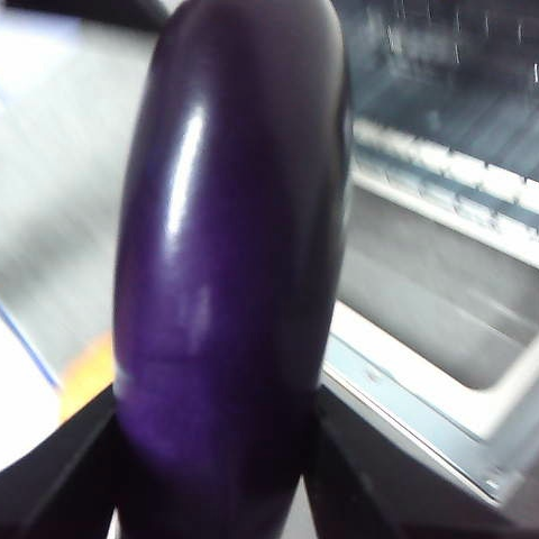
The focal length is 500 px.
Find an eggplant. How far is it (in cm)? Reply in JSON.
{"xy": [229, 255], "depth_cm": 7.3}
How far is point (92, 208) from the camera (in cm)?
52.6
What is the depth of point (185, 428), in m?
0.080
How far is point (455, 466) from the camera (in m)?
0.286
